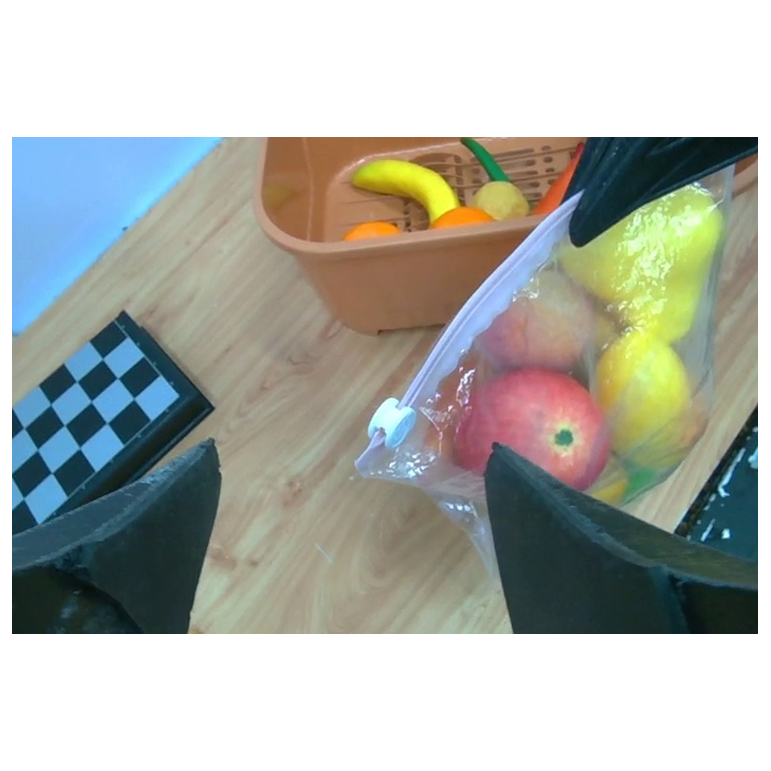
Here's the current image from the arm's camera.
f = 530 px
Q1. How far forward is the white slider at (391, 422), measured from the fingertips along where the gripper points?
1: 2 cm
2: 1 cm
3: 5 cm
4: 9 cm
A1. 1

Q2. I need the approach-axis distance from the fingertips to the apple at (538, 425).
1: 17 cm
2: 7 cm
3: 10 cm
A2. 2

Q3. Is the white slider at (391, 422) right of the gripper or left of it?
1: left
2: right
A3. 2

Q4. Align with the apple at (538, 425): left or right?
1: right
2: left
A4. 1

